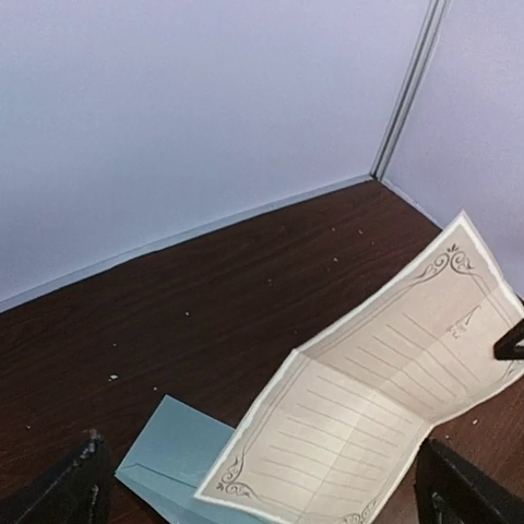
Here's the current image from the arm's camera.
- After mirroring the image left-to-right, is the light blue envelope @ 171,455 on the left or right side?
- Right.
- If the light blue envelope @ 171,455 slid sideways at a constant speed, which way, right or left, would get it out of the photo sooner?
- Left.
